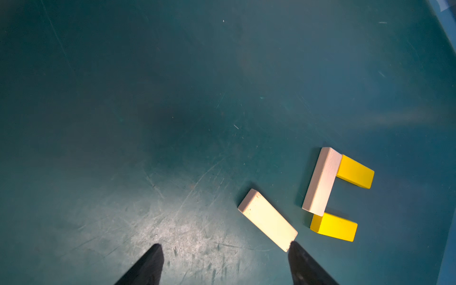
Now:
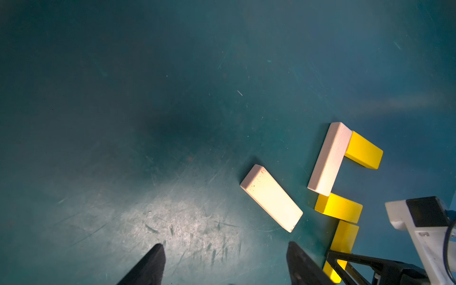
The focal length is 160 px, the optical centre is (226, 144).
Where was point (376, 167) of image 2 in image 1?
[368, 187]
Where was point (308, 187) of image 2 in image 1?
[303, 208]
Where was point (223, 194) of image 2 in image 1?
[222, 217]
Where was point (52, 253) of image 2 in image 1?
[71, 274]
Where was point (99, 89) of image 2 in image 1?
[116, 131]
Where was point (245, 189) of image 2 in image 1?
[242, 212]
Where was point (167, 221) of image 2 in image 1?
[171, 243]
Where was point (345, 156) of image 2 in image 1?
[338, 177]
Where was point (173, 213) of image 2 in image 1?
[176, 236]
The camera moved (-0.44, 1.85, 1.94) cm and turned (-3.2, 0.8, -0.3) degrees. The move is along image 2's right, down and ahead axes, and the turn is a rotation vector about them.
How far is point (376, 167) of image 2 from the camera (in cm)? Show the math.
In image 1: (368, 187)
Lens distortion: small
Corrected for the turn = (368, 187) rotated by (3.2, -0.8, 0.3) degrees = (362, 178)
Parallax in x = 362 - 376 = -14 px
Pixels from centre = 362 - 226 = 136 px
Depth = (focal length * move right - pixels from centre * move ahead) / parallax = (160 * (-0.44) - 136 * 1.94) / (-14) = (-70.4 - 263.84) / (-14) = -334.24 / (-14) = 23.9 cm
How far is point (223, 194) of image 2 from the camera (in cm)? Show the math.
In image 1: (222, 217)
Lens distortion: small, but non-square pixels can throw off triangulation
Estimated depth ~ 16.2 cm
